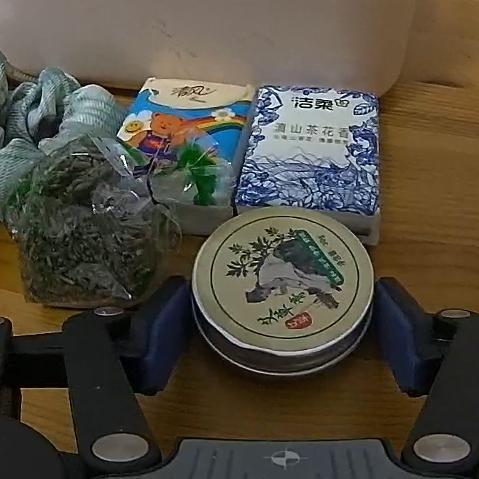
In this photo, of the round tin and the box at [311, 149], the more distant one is the box.
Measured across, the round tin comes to 44 millimeters.
